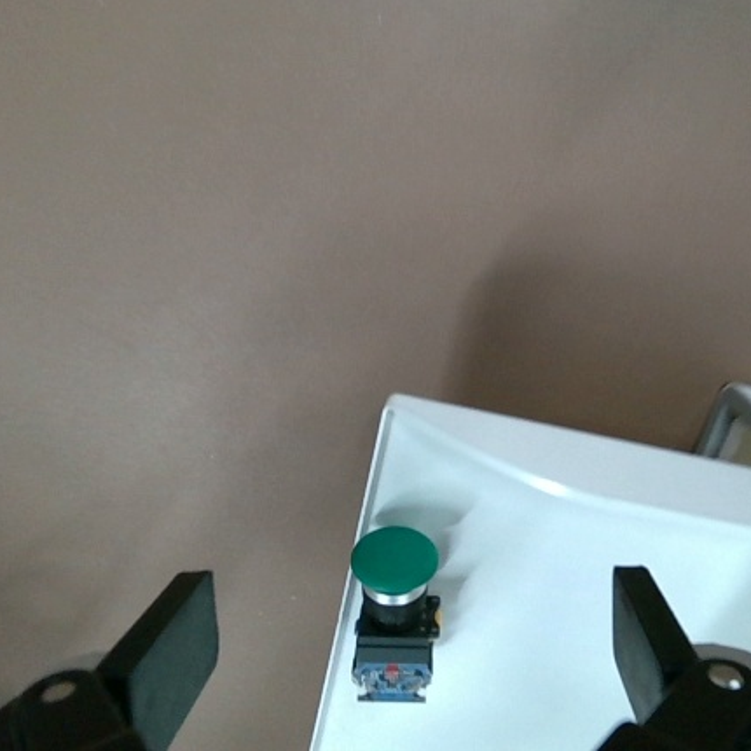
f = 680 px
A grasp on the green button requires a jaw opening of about 3.5 cm.
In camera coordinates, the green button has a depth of 27.7 cm.
